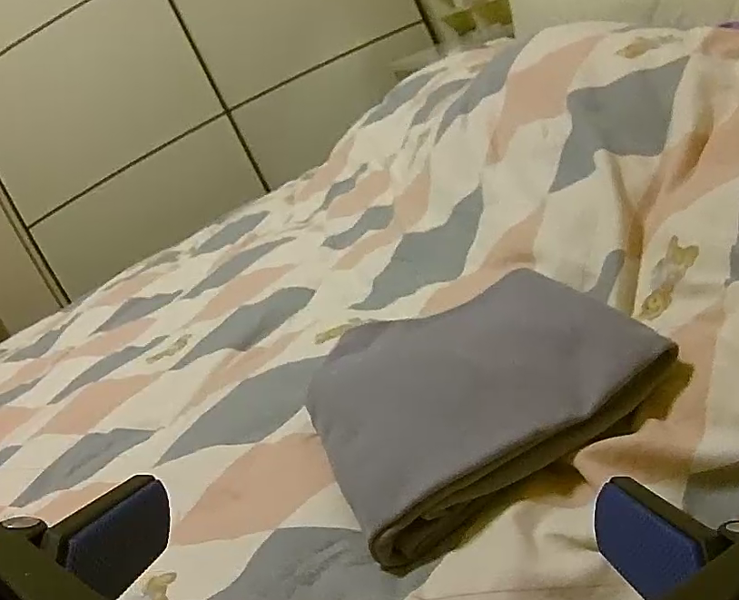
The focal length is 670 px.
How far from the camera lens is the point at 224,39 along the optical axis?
7.452 feet

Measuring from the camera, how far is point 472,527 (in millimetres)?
365

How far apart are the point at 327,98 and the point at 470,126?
1.714m

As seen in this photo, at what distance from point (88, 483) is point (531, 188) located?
55.4 centimetres

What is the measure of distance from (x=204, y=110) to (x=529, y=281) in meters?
2.065

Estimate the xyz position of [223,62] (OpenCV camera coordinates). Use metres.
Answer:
(-0.520, -0.854, 2.295)

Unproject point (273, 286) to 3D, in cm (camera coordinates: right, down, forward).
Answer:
(-13.5, -2.0, 95.3)

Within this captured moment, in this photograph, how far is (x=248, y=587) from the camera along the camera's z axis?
0.388 metres

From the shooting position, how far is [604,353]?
0.394m

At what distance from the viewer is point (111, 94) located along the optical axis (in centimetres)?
223.0

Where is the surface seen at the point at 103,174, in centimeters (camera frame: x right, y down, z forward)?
(-95.6, -45.8, 229.7)

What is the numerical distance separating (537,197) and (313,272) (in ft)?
1.230

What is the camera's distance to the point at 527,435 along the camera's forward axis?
1.193ft

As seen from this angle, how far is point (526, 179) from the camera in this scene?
667 millimetres

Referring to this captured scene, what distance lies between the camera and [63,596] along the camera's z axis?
0.069 m

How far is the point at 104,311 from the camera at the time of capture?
1.293m

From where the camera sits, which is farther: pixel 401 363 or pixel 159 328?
pixel 159 328

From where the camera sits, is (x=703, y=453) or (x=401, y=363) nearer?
(x=703, y=453)

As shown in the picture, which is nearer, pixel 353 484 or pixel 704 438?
pixel 704 438

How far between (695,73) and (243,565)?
1.929ft

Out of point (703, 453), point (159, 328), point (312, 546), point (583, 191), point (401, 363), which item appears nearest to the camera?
point (703, 453)

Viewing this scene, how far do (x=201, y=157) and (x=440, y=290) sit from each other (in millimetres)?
1883

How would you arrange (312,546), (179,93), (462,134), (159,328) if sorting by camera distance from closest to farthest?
1. (312,546)
2. (462,134)
3. (159,328)
4. (179,93)
